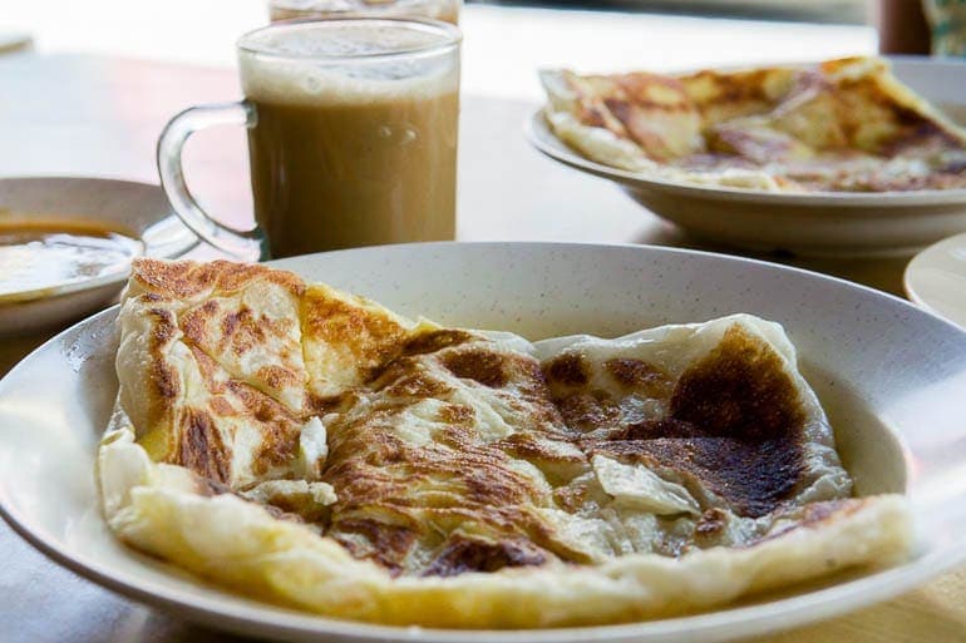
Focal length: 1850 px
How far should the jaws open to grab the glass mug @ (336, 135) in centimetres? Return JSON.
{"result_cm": 8.0}
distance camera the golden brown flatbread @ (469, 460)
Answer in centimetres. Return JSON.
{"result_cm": 45.9}
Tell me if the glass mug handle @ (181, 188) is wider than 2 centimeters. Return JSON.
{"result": true}
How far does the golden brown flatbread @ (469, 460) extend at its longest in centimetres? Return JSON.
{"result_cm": 19.5}
